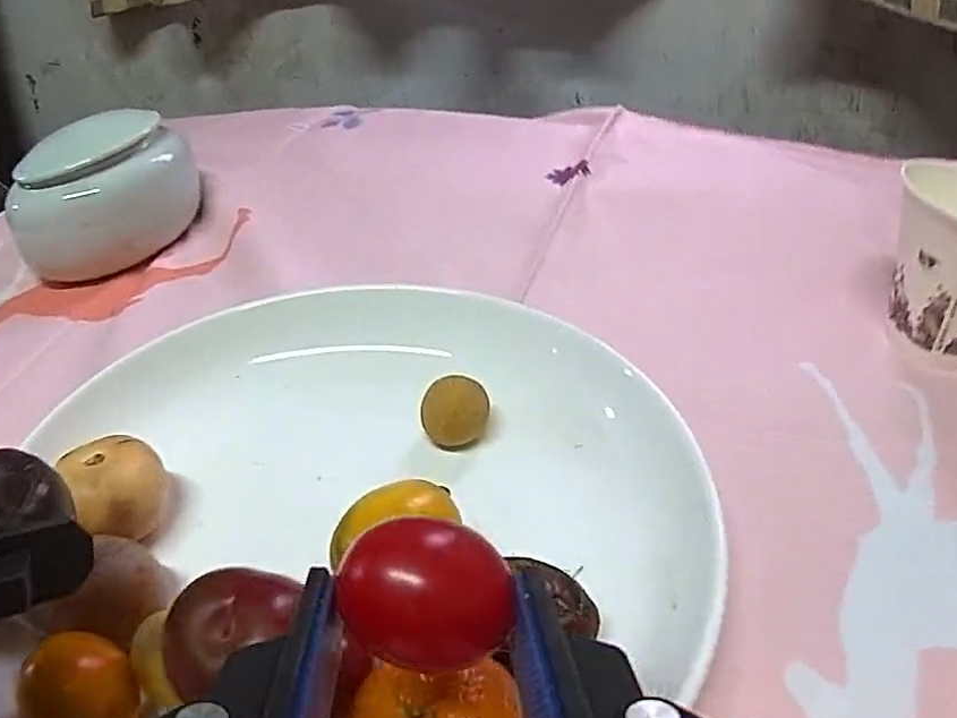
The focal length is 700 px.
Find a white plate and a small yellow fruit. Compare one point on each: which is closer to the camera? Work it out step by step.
White plate: at (283, 405), depth ≈ 29.3 cm
Small yellow fruit: at (453, 411), depth ≈ 25.7 cm
Comparison: 25.7 < 29.3
Closer: small yellow fruit
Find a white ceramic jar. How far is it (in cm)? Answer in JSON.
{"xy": [108, 191], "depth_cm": 38.1}
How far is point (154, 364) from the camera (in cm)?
28.9
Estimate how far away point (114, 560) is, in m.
0.199
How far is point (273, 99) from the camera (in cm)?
106.3
